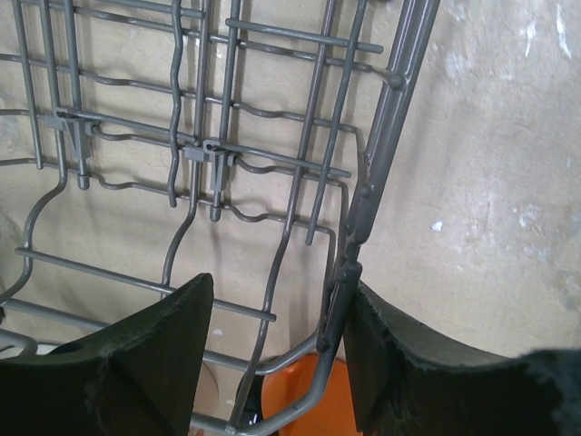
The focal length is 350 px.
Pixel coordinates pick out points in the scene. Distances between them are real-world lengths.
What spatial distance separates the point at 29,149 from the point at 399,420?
0.826 feet

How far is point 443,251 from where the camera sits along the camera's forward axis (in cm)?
20.0

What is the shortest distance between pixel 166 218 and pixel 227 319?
0.082m

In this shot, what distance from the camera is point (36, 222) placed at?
240 millimetres

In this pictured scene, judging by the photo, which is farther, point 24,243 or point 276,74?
point 24,243

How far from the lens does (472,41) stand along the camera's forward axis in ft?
0.513

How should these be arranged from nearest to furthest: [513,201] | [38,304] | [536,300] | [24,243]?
[513,201]
[536,300]
[24,243]
[38,304]

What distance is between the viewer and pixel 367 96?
0.173 meters

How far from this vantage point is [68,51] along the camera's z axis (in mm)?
185

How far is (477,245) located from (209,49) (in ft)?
0.579

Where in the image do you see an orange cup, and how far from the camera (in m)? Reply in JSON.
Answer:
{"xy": [331, 411], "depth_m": 0.192}

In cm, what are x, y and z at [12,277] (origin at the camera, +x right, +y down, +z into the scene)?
(-21.5, 4.3, 26.6)

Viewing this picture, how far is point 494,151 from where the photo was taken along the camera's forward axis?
17.4 cm

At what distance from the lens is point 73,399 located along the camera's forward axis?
53 mm

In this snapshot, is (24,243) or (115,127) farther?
(24,243)

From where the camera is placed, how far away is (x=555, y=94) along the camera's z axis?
160mm

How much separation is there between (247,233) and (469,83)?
142 millimetres

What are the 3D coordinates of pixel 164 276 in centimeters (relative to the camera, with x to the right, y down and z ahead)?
(-8.8, 3.7, 23.7)
